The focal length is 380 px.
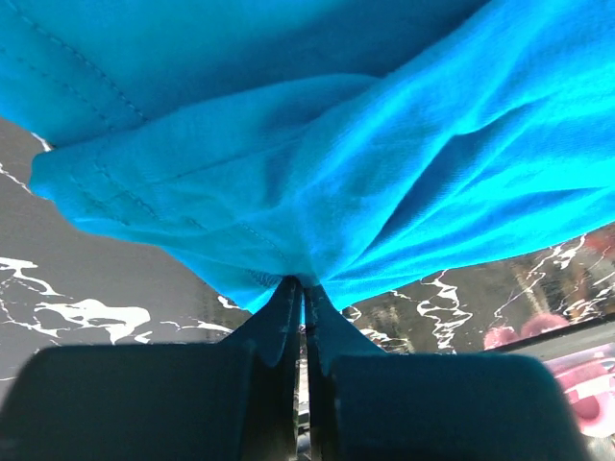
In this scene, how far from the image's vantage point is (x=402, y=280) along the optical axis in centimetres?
15.4

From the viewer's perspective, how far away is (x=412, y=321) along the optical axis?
0.780ft

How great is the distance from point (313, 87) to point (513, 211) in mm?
84

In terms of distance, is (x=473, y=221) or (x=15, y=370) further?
(x=15, y=370)

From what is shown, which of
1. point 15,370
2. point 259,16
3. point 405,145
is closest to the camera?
point 259,16

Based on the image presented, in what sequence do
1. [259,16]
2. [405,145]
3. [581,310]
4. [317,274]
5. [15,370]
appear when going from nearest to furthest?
[259,16] → [405,145] → [317,274] → [15,370] → [581,310]

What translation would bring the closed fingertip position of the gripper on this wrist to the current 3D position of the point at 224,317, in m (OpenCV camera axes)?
(-0.037, 0.019, 0.023)

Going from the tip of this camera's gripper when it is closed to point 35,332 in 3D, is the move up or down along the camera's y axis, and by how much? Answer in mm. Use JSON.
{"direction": "down", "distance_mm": 20}

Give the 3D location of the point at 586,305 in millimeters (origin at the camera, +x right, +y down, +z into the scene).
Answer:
(231, 60, 308)

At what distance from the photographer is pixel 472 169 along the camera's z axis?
0.326 ft

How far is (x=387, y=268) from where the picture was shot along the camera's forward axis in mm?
134

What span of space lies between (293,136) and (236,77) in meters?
0.018

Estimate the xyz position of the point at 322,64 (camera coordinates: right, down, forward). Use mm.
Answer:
(3, -36, 79)

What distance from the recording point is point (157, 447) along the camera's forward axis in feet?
0.094

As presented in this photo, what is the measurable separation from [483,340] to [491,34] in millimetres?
311

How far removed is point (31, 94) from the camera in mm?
70

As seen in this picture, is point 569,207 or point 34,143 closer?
point 34,143

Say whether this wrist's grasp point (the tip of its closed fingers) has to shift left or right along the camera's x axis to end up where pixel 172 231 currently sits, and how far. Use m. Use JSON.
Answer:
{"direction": "left", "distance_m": 0.035}

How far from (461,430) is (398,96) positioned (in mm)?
70

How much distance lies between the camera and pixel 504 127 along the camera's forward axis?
0.311ft

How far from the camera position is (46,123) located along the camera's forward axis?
0.075 meters

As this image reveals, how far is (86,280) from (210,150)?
7.6 cm

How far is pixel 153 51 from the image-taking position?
70 millimetres

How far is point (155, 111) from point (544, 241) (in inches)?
5.51

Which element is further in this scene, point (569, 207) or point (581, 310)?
point (581, 310)

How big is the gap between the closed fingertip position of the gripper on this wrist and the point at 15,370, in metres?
0.142

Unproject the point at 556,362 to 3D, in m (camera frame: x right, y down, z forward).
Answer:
(0.338, 0.175, 0.505)
